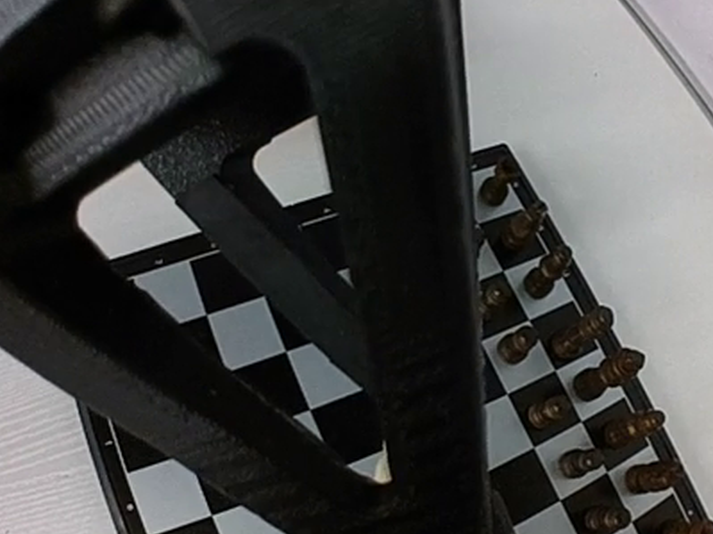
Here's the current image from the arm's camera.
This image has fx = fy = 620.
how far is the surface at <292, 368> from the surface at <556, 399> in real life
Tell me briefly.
My estimate is 0.131 metres.
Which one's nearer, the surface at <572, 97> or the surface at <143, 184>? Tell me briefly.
I'd say the surface at <143, 184>.
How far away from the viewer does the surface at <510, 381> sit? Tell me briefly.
Its depth is about 0.311 metres.
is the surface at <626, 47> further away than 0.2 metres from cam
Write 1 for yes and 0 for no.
1
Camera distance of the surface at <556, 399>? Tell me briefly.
It's roughly 0.287 metres from the lens.
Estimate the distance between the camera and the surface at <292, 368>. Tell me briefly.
Maybe 0.302 metres.
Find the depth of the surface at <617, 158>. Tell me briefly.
Roughly 0.403 metres from the viewpoint.
